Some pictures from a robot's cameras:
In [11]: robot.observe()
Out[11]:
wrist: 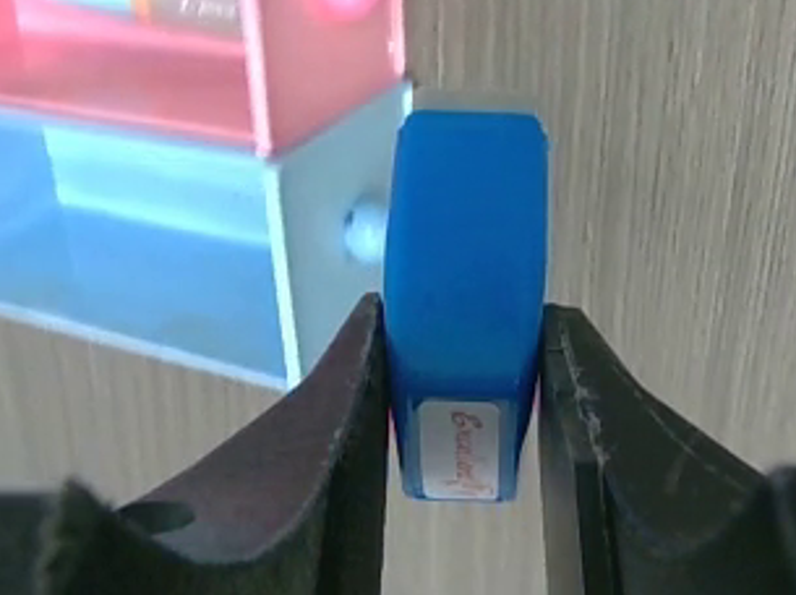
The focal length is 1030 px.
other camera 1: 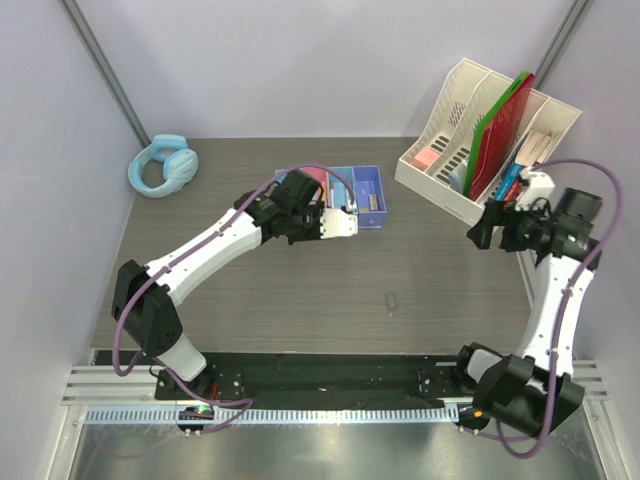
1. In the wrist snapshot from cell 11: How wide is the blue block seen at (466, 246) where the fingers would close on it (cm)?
1.9 centimetres.
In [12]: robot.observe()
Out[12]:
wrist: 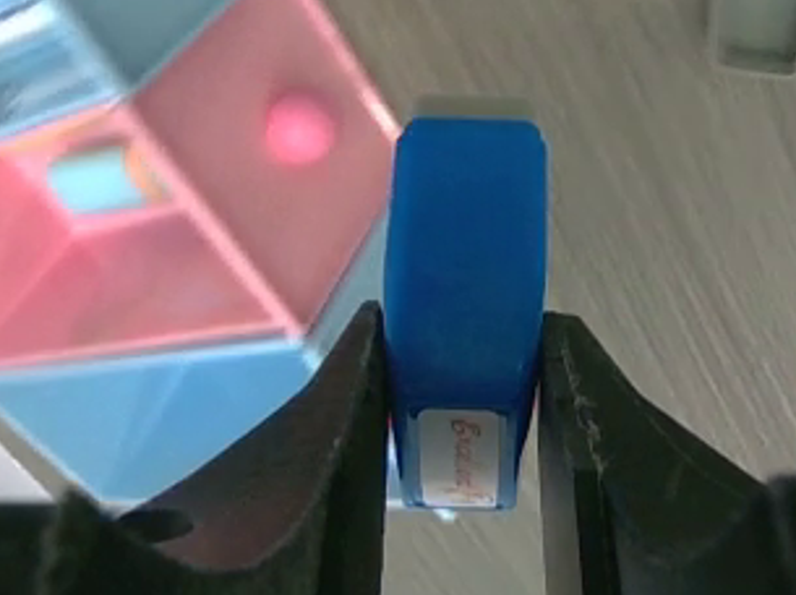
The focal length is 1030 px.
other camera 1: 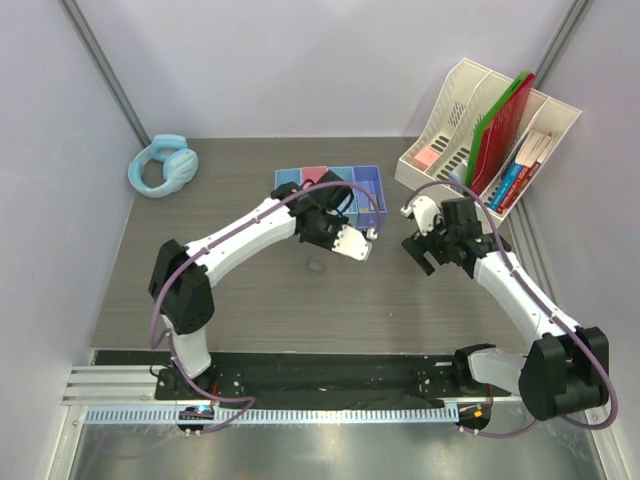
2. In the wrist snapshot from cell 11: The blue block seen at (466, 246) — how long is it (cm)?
5.5 centimetres.
